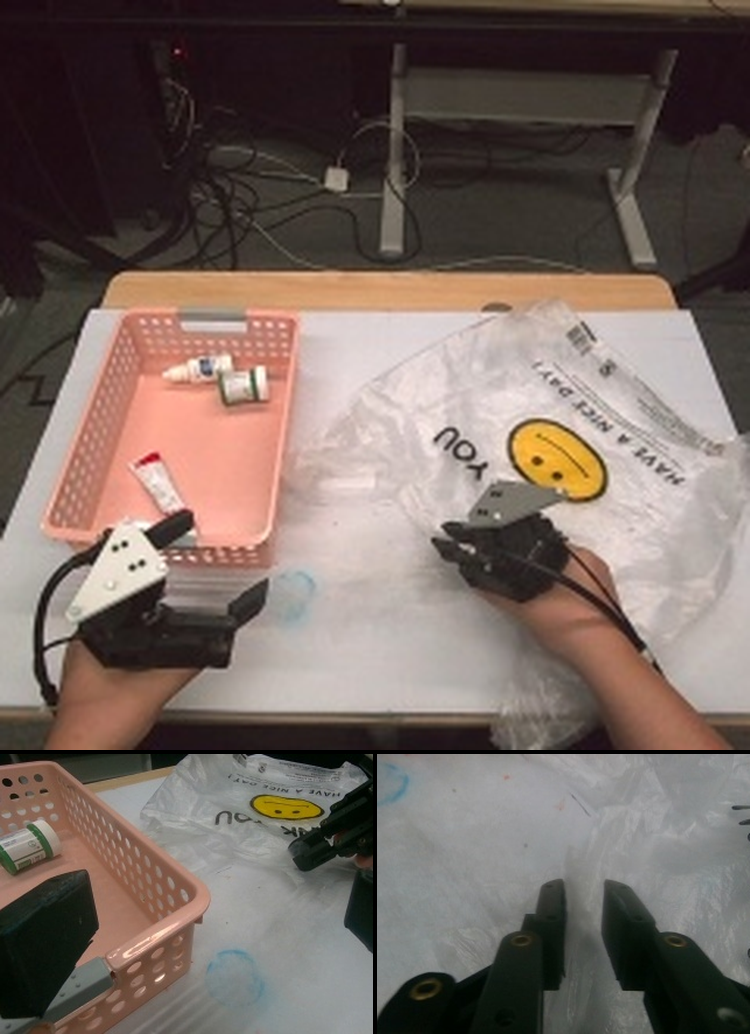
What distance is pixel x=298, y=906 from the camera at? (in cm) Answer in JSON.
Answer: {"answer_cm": 24.5}
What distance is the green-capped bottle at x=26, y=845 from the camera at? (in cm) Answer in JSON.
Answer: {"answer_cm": 27.0}
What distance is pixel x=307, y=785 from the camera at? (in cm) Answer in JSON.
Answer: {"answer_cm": 45.7}
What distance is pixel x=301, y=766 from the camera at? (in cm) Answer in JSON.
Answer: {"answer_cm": 49.6}
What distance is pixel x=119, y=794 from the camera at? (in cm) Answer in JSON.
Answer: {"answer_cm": 44.3}
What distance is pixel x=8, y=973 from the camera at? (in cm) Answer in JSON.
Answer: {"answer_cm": 5.6}
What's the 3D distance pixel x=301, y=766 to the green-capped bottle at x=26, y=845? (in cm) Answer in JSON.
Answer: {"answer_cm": 50.5}
